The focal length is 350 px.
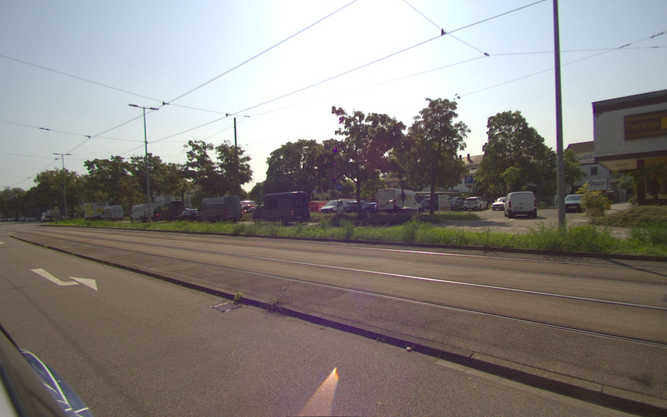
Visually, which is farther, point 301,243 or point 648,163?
point 648,163

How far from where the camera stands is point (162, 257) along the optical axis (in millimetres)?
12407

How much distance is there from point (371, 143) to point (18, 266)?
22198 millimetres

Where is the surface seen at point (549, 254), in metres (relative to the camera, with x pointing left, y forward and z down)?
(-5.49, 8.61, 1.15)

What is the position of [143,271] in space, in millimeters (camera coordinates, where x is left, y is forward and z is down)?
(4992, 9380, 1695)

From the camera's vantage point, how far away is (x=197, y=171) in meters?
41.6

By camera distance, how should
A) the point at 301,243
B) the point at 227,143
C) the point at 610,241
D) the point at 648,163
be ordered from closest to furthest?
1. the point at 610,241
2. the point at 301,243
3. the point at 648,163
4. the point at 227,143

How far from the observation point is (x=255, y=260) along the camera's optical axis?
10.7 meters

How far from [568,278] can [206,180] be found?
128 feet

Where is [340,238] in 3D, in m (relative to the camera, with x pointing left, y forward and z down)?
(-0.47, 13.54, 1.18)

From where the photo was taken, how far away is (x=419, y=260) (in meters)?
9.23

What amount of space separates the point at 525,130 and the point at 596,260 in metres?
47.0

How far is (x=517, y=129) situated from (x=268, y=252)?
156 feet

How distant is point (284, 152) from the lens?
2478 inches

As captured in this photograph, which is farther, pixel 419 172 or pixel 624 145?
pixel 419 172

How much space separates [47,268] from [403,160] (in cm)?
2454

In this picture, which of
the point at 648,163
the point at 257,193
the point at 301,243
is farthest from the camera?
the point at 257,193

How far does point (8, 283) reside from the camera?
8.60m

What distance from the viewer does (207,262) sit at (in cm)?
1066

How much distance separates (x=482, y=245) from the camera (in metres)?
9.98

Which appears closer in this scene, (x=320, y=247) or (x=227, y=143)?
(x=320, y=247)

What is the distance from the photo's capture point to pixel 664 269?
22.4ft

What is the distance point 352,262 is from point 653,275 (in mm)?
6127
